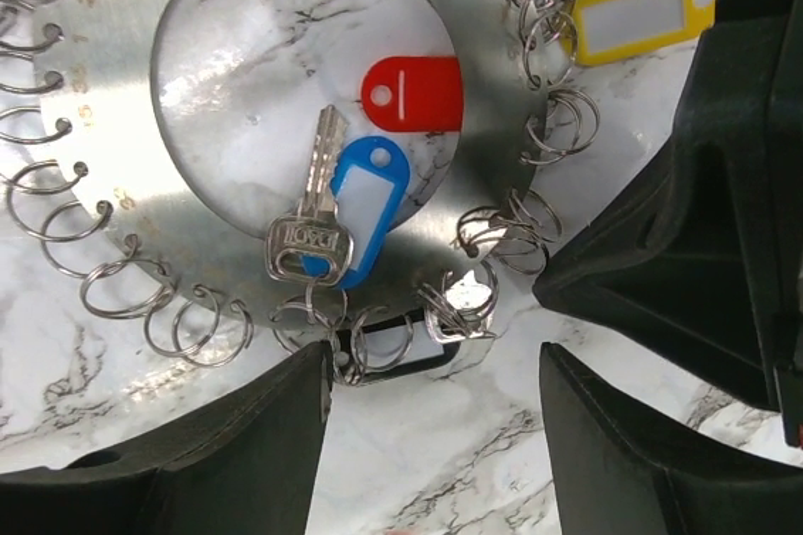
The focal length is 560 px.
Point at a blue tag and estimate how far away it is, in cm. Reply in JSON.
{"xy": [370, 180], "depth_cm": 17.1}
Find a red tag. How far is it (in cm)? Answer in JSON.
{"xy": [412, 94], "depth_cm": 16.6}
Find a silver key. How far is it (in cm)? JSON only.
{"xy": [309, 233], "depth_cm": 16.8}
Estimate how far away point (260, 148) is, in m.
0.164
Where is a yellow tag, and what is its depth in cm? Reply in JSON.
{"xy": [639, 16], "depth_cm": 17.0}
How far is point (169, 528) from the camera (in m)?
0.067
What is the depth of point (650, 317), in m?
0.158
